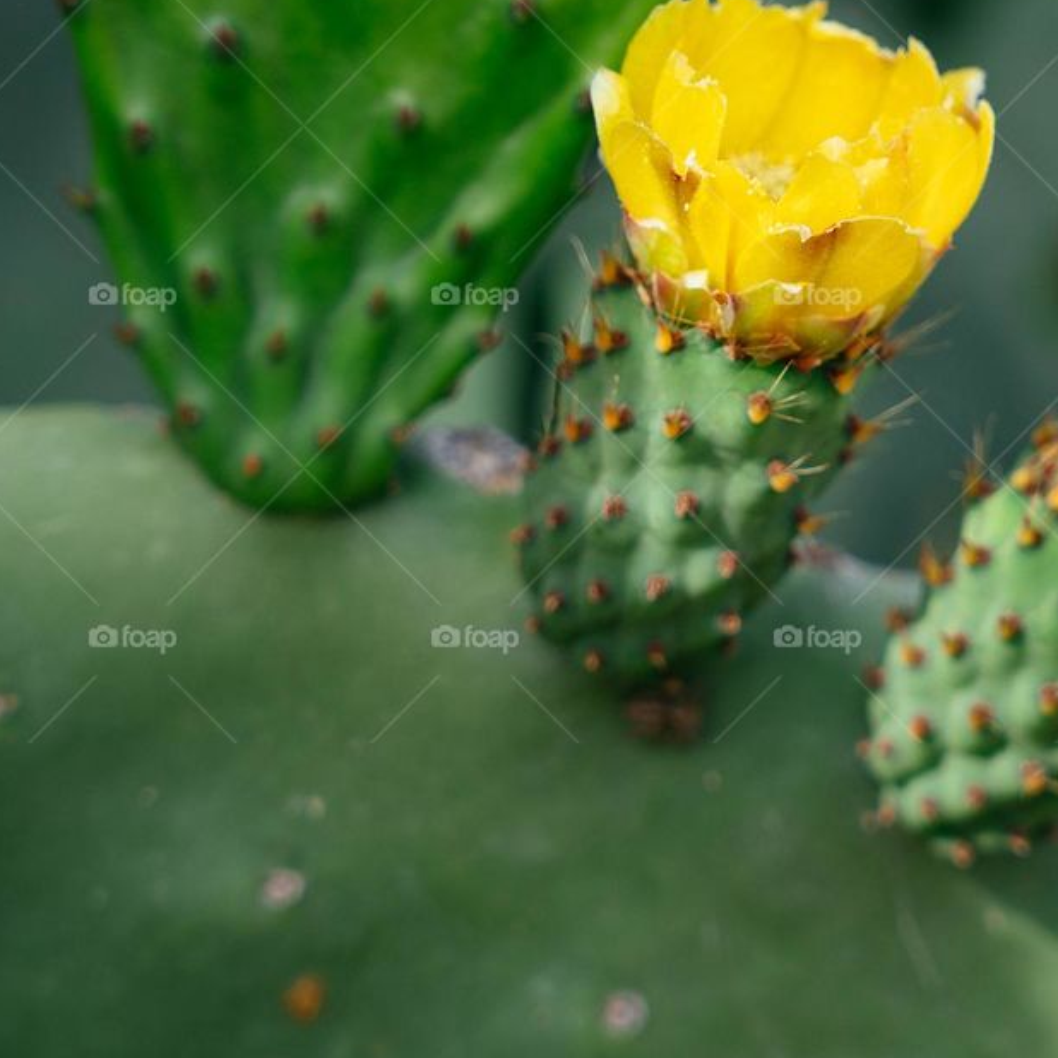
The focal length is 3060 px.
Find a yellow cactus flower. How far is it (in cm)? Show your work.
Position in the image: (784, 170)
Edge pixels: (593, 95), (947, 235)
Apparent span = sqrt((947 - 593)^2 + (235 - 95)^2) = 381 px
Real span: about 4.7 cm
Depth = focal length * real span / apparent span = 3060 * 4.7 / 381 = 37.7 cm
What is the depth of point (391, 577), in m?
0.418
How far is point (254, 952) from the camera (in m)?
0.392
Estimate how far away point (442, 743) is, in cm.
40.9
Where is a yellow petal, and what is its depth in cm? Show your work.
Position in the image: (755, 62)
Edge pixels: (737, 154), (766, 5)
Apparent span = sqrt((766 - 737)^2 + (154 - 5)^2) = 152 px
Real span: about 2.0 cm
Depth = focal length * real span / apparent span = 3060 * 2.0 / 152 = 40.3 cm
